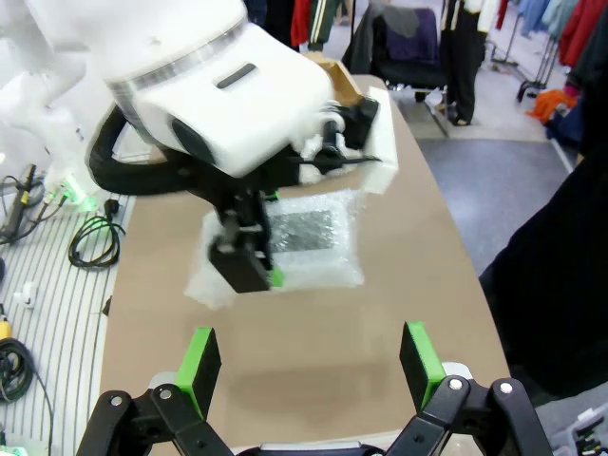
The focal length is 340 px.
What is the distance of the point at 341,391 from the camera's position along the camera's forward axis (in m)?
0.417

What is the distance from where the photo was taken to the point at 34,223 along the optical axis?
2.328 ft

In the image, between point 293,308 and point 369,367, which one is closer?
point 369,367

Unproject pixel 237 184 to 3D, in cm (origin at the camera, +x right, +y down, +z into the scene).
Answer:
(-4.1, -3.1, 20.8)

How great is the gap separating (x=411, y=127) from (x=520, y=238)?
6.047 feet

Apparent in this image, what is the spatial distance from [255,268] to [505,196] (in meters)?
2.098

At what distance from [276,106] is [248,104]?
12 mm

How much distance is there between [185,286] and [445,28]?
226.5cm

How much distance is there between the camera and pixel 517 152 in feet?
6.991

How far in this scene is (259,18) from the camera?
1478mm

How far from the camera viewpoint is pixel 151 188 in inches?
7.18

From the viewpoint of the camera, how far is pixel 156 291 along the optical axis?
20.15 inches

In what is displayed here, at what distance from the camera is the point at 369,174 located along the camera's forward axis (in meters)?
0.189

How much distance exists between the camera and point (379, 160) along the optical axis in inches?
7.02

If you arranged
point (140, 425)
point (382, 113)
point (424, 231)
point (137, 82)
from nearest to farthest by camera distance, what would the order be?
point (140, 425) < point (137, 82) < point (382, 113) < point (424, 231)

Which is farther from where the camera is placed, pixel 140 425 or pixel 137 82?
pixel 137 82

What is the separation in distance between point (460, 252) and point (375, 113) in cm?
42.9

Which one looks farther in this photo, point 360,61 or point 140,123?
point 360,61

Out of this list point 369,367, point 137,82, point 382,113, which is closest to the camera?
point 137,82

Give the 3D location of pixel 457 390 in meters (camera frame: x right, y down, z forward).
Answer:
(0.045, 0.046, 0.088)

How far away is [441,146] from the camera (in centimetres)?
213.0

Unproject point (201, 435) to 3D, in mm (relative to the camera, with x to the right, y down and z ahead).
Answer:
(-26, 51, 75)

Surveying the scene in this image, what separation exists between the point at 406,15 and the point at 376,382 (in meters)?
2.272
